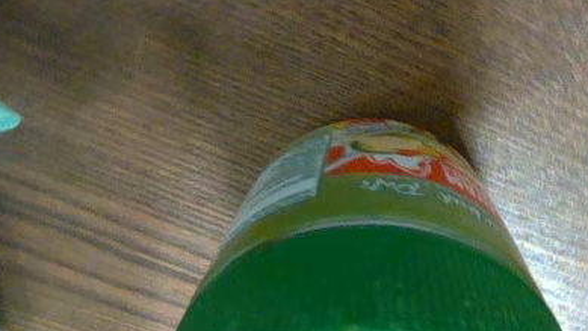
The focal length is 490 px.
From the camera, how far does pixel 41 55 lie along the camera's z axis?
134mm

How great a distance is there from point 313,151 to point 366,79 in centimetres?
3.1

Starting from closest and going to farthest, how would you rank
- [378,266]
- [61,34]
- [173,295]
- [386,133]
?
1. [378,266]
2. [386,133]
3. [61,34]
4. [173,295]

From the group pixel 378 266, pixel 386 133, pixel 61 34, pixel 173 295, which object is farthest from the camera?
pixel 173 295

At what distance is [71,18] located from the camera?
0.129m

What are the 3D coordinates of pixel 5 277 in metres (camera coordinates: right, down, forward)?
(-0.088, 0.035, 0.161)

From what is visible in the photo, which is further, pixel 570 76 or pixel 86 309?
pixel 86 309

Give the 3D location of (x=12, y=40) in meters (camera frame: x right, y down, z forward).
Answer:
(-0.069, -0.031, 0.133)

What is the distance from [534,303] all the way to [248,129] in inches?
3.44

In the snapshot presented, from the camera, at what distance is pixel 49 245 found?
154 millimetres

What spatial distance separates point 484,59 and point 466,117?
0.049ft

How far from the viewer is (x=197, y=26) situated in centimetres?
12.5

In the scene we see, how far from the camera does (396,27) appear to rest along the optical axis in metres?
0.118

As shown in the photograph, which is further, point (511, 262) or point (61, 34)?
point (61, 34)

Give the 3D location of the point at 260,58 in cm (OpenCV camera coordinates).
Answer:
(-0.8, -2.6, 12.6)

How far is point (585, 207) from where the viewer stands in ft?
0.415

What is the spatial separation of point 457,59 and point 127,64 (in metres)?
0.082

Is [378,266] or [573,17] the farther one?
[573,17]

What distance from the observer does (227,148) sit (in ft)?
0.444

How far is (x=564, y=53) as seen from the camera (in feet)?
0.374

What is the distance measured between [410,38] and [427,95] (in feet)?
0.049

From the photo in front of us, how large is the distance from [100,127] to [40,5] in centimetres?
3.2

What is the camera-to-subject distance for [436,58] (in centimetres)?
11.9
